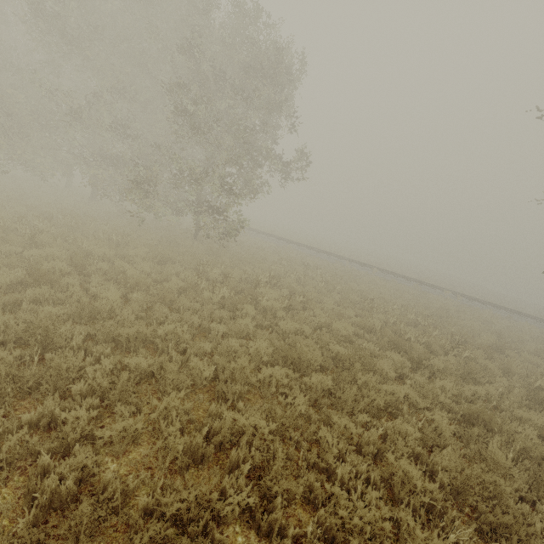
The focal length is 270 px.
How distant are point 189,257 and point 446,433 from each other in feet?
33.4

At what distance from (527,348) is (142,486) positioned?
1792 centimetres

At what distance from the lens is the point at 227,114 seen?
13.5 m

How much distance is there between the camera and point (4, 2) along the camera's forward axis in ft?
52.4

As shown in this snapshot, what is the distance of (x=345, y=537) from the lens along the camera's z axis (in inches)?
133

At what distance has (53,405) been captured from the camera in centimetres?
362

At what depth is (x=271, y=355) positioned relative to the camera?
6.62 m

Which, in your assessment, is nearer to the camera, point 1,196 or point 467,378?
point 467,378

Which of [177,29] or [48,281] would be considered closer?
[48,281]

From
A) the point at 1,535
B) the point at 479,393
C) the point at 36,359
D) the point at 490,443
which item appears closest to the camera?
the point at 1,535

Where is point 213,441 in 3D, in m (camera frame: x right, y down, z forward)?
(-0.83, 2.41, 3.87)

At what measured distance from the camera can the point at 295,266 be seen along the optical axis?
17375 millimetres

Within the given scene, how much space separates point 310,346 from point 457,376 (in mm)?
4840

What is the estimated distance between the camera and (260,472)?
3605 mm

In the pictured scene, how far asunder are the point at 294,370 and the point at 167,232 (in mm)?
13608

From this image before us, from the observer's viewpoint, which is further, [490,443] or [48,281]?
[48,281]

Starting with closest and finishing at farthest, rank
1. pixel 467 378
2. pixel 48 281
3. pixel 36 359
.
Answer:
pixel 36 359 → pixel 48 281 → pixel 467 378

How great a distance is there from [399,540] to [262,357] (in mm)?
3792

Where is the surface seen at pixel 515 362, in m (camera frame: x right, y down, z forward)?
(9.64, 3.58, 10.77)

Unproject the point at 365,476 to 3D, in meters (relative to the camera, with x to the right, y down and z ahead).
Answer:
(1.34, 2.95, 3.92)

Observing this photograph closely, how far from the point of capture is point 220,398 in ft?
15.6

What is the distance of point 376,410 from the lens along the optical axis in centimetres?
554

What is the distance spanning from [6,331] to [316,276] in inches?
521
